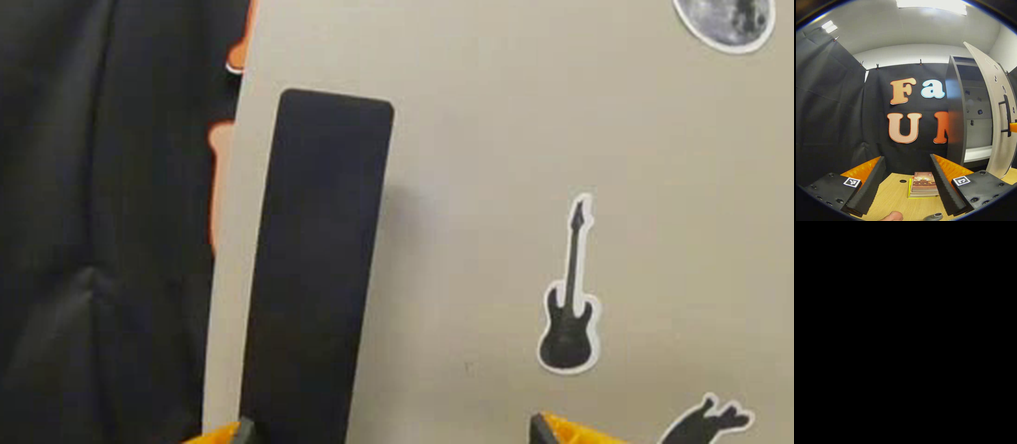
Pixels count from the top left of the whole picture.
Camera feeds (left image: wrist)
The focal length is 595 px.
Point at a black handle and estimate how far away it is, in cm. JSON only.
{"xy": [312, 308], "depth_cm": 14.9}
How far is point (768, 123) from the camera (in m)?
0.18
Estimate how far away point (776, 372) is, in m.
0.17
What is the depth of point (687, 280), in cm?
18.0
